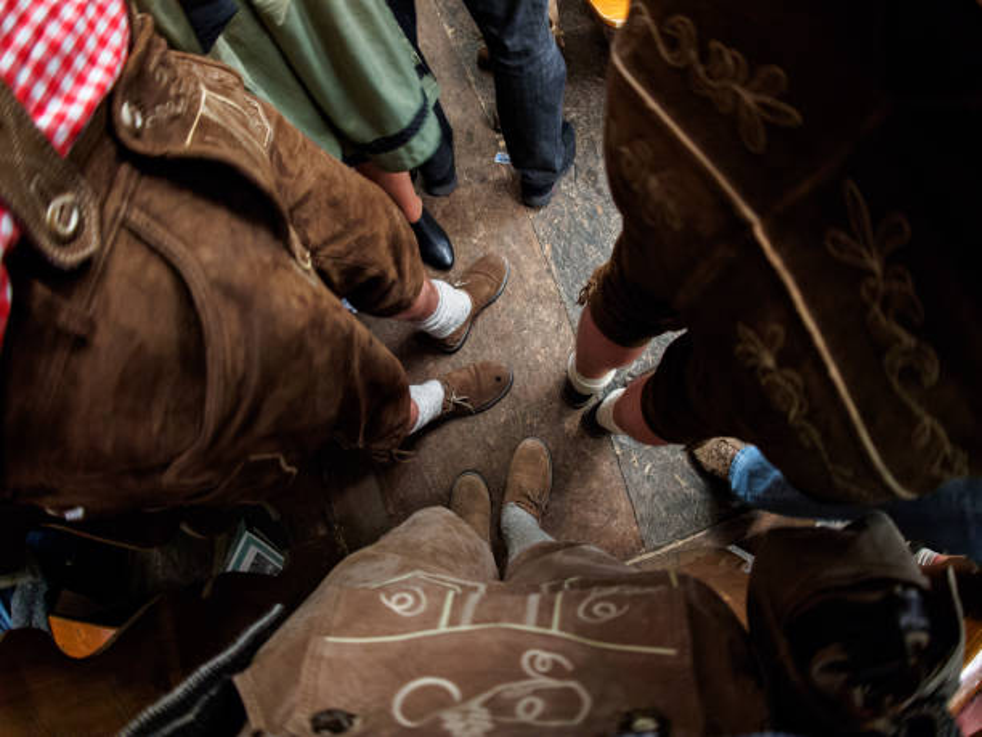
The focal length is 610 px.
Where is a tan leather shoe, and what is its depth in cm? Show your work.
Location: (478, 293)
Edges: (446, 352), (498, 256)
Size in the image = √((498 - 446)² + (352 - 256)²) = 109 px
True size ≈ 28.2 cm
Depth = focal length × true size / size in the image = 610 × 28.2 / 109 = 157.8 cm
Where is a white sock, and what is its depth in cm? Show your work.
Location: (446, 310)
Edges: (432, 334), (459, 289)
Size in the image = √((459 - 432)² + (334 - 289)²) = 52 px
True size ≈ 12.4 cm
Depth = focal length × true size / size in the image = 610 × 12.4 / 52 = 145.5 cm
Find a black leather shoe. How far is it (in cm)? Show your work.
Location: (434, 243)
Edges: (421, 217), (446, 270)
Size in the image = √((446 - 421)² + (270 - 217)²) = 59 px
True size ≈ 15.4 cm
Depth = focal length × true size / size in the image = 610 × 15.4 / 59 = 159.2 cm
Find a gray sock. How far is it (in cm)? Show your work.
Location: (520, 530)
Edges: (504, 506), (531, 545)
Size in the image = √((531 - 504)² + (545 - 506)²) = 47 px
True size ≈ 10.1 cm
Depth = focal length × true size / size in the image = 610 × 10.1 / 47 = 131.1 cm
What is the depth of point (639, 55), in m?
0.65
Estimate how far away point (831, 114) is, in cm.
55.2
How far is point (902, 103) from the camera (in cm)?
52.0
